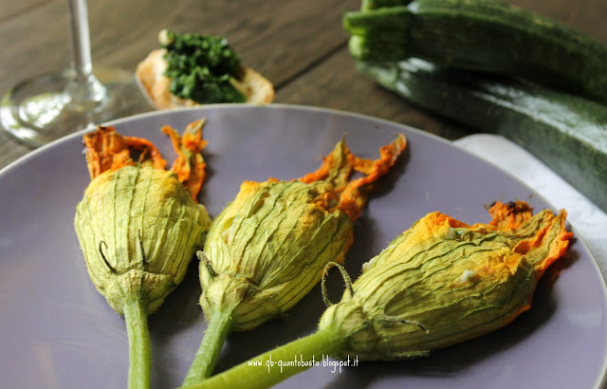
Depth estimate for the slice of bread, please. The distance from the camera to the slice of bread is 47 centimetres.
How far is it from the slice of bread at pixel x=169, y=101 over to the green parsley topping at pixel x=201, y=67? Between the slice of bread at pixel x=169, y=101 and the green parsley topping at pixel x=201, y=67, the distance is 2 centimetres.
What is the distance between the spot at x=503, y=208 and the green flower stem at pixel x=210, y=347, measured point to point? As the crow flies, the spot at x=503, y=208 to the green flower stem at pixel x=210, y=347 is 13 centimetres.
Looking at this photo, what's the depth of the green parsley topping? From where the picture was taken, the green parsley topping is about 47 centimetres away.
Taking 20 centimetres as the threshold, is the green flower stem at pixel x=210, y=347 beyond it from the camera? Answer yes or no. yes
